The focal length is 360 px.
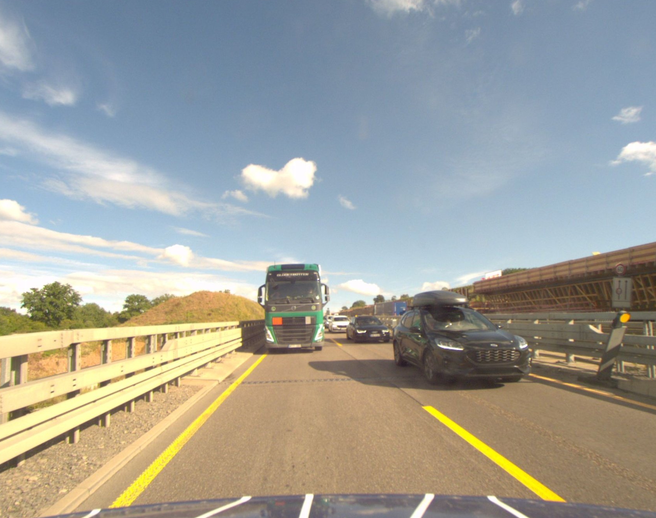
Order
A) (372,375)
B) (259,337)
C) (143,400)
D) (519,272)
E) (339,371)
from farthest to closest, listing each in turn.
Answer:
(519,272) → (259,337) → (339,371) → (372,375) → (143,400)

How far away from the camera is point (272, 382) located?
8.39 meters

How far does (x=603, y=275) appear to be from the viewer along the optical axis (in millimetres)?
28591

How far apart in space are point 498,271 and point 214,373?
131ft

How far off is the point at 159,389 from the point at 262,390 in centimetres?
245

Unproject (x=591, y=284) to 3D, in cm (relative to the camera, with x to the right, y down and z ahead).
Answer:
(2360, 249, 3341)

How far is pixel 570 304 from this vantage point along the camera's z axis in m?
34.0

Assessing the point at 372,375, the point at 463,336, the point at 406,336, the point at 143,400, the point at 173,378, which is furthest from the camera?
the point at 372,375

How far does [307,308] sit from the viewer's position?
1401 centimetres

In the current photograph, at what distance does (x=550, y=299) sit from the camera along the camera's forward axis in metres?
36.6

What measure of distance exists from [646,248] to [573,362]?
859 inches

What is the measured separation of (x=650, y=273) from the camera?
85.7 ft

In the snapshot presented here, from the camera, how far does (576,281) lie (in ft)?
105

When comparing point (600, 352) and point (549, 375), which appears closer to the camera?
point (600, 352)

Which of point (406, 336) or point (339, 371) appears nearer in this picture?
point (406, 336)

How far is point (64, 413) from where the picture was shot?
3663 millimetres

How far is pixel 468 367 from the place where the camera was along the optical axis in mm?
6631

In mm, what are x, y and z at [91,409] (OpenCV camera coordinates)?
(-2679, 1679, 3647)

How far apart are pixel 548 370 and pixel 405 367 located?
353cm

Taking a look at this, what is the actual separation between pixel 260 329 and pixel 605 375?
1747 centimetres

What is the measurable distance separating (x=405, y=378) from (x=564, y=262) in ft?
98.3

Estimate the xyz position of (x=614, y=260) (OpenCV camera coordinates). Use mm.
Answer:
(20572, 277, 27121)

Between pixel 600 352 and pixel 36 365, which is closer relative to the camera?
pixel 36 365
